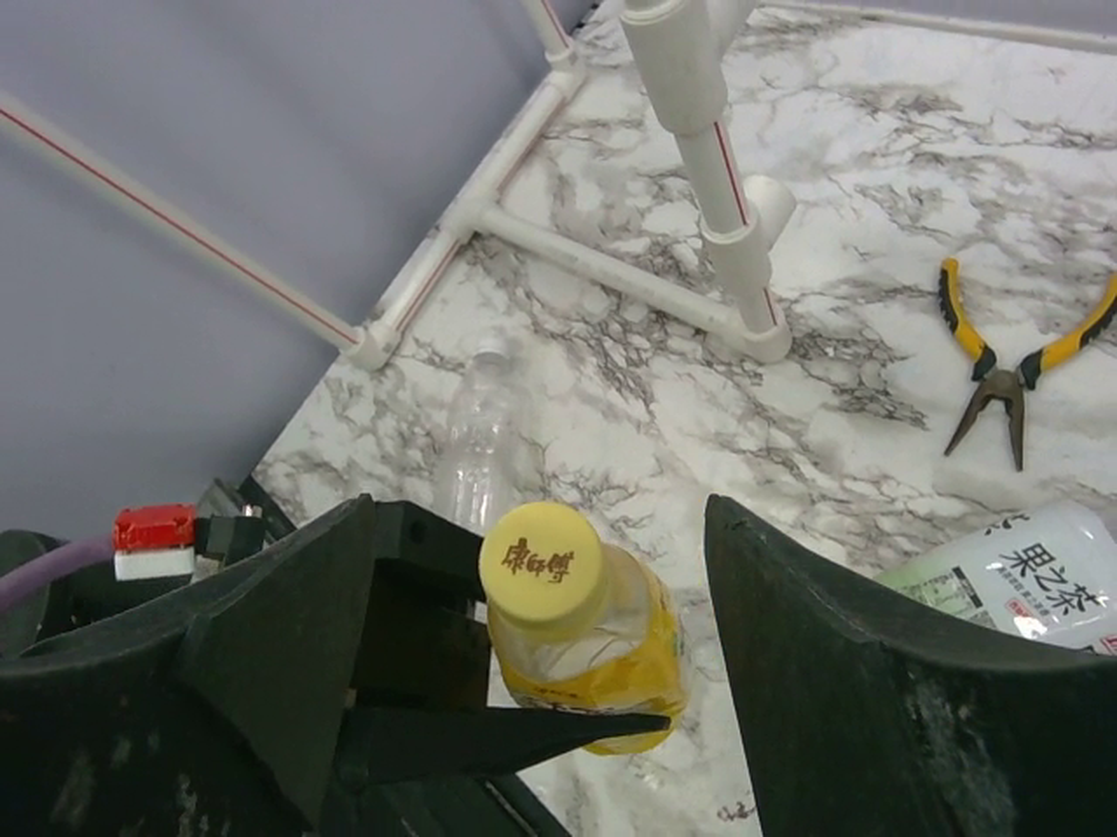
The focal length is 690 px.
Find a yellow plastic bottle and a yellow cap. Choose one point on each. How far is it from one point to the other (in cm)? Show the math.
Yellow plastic bottle: at (583, 623), depth: about 16.7 cm
Yellow cap: at (545, 579), depth: about 15.8 cm
Difference across the image: about 1.6 cm
Depth difference = 16.7 - 15.8 = 0.9 cm
Total distance = sqrt(difference across the image^2 + depth difference^2) = sqrt(1.6^2 + 0.9^2) = 1.8 cm
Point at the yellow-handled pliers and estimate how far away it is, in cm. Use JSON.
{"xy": [1002, 384], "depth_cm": 45.3}
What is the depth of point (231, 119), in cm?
61.2
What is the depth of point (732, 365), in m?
0.556
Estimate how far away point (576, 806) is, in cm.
48.3
